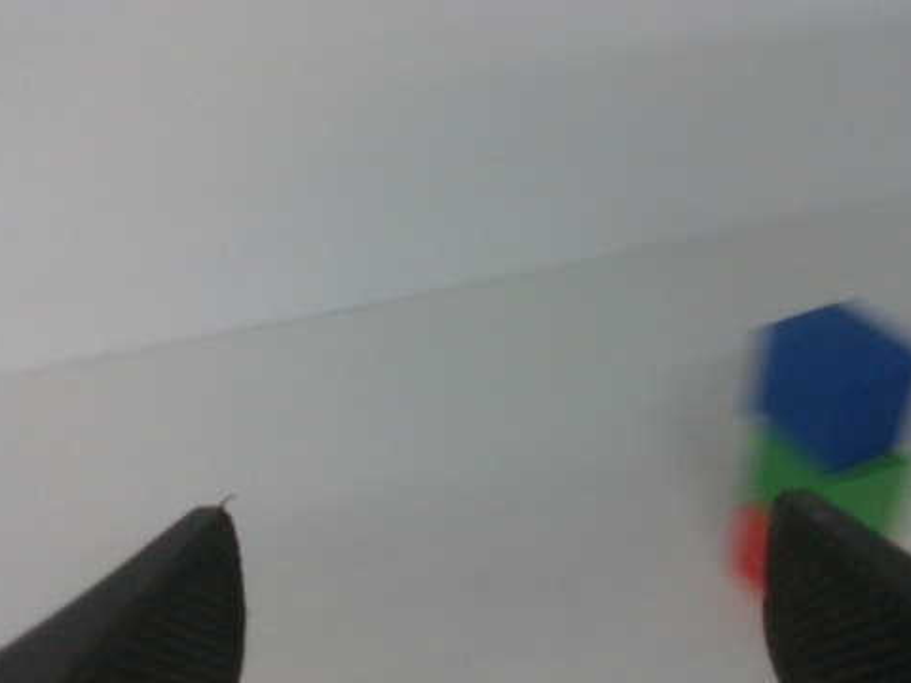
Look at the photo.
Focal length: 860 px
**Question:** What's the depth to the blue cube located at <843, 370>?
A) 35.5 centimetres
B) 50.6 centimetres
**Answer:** A

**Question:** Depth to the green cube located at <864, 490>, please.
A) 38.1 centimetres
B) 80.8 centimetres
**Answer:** A

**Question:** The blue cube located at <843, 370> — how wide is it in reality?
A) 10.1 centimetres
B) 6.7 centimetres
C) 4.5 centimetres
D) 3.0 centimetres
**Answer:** B

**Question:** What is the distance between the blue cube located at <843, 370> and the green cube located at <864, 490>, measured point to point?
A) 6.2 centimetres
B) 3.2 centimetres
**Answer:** A

